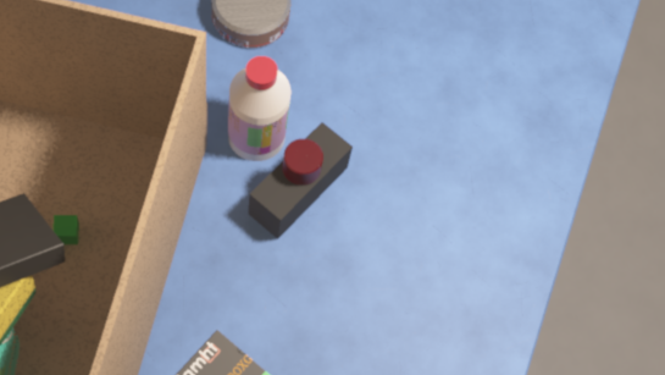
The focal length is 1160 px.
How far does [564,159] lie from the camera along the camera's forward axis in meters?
1.222

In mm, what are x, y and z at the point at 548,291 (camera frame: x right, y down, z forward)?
(212, 102, 1159)

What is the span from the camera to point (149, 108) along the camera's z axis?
1.128 meters

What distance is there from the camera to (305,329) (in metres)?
1.119

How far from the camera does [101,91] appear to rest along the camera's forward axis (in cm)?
111.7

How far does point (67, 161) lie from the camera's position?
116.3 cm

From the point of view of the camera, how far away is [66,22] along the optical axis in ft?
3.324

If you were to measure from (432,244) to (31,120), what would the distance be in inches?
16.95

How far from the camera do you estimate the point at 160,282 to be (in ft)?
3.561

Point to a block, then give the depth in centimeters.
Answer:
(294, 199), 111.9 centimeters

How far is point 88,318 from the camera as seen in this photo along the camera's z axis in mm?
1099

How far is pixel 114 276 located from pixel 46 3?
281 millimetres

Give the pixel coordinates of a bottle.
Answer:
(258, 110)

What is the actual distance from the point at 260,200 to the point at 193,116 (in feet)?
0.402

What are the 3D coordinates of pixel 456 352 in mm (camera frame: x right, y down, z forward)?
(119, 157, 1124)
